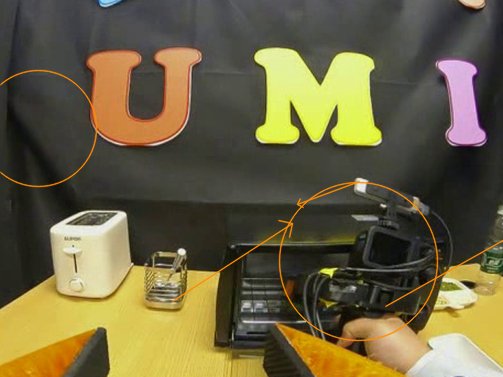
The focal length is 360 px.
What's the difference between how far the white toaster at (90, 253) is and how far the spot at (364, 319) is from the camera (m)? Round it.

0.20m.

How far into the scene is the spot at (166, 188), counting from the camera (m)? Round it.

0.82m.

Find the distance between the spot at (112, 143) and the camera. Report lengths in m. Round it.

0.81m.

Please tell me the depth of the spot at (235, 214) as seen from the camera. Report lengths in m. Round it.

0.83m.

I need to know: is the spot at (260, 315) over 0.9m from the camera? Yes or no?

No.

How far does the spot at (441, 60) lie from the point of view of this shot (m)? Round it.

0.86m.

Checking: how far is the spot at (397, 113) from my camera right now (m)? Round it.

0.87m.

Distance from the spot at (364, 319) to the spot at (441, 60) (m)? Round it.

0.89m.

